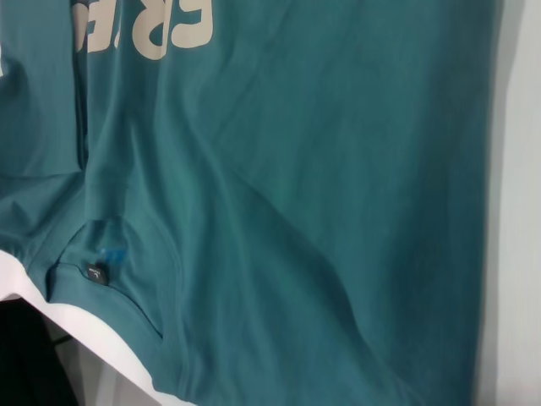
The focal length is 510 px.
Input: Camera-wise, the label at x=95, y=274 or the spot at x=343, y=326, which is closer?
Output: The spot at x=343, y=326, by the look of it.
Input: Estimate, in the real 3D scene, the distance from the spot at x=211, y=220 to the label at x=95, y=274. Report lengths in centimetres.
Output: 11.5 cm or so.
Input: Does the camera see the spot at x=324, y=164 from a shorter distance than the spot at x=485, y=314? Answer yes or no.
Output: no
Input: The spot at x=488, y=309 closer than 9 cm to the lens? Answer yes or no.
Output: no
